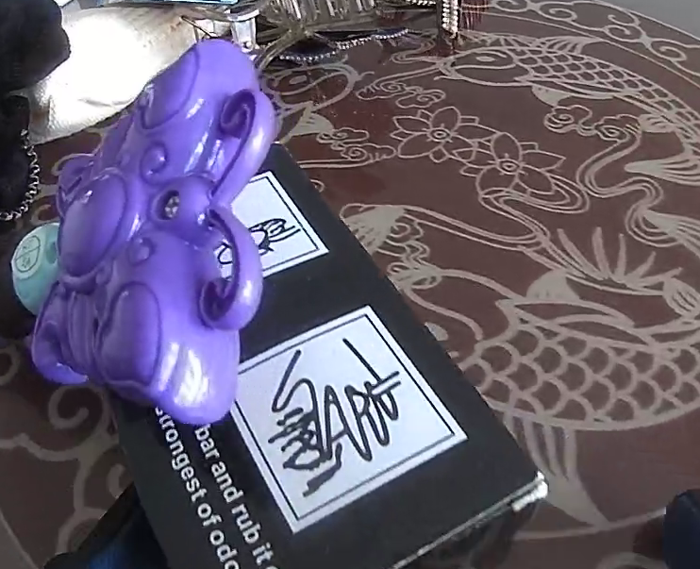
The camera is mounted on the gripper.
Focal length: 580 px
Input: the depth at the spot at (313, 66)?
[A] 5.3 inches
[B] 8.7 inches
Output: [B] 8.7 inches
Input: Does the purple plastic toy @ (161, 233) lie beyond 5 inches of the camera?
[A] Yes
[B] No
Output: [B] No
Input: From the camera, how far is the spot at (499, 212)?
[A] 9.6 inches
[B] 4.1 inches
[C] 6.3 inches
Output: [C] 6.3 inches
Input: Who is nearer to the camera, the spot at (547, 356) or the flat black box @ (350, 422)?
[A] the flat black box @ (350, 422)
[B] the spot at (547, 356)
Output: [A] the flat black box @ (350, 422)
